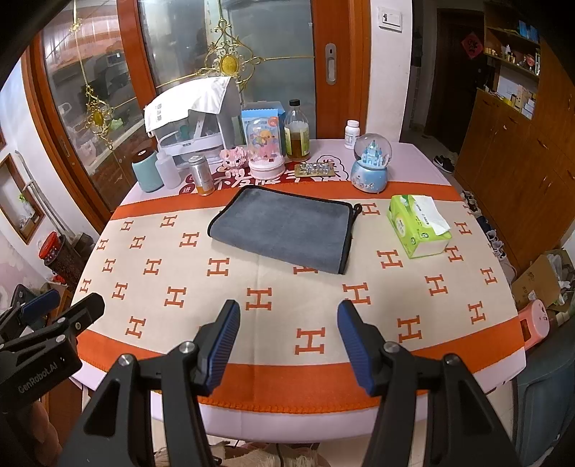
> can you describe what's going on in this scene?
a robot's black grippers reach over a table in a home, with a dark grey cloth laid out on it. bottles, a can, a snow globe and a green tissue pack sit around the far part of the table. behind it are glass panels with wooden frames, and there are wooden cabinets off to the right.
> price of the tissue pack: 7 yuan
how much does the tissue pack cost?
the tissue pack costs 7 yuan.
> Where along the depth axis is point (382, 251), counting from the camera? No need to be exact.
I'd say 17 inches.
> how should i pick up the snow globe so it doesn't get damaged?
gently, by its base
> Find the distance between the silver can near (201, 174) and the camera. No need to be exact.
Around 21 inches.
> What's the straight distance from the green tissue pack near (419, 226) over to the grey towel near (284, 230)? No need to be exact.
Around 11 inches, point to point.
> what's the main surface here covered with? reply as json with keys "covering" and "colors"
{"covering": "patterned tablecloth", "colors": ["cream", "orange"]}
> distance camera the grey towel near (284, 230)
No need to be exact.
Its depth is about 18 inches.
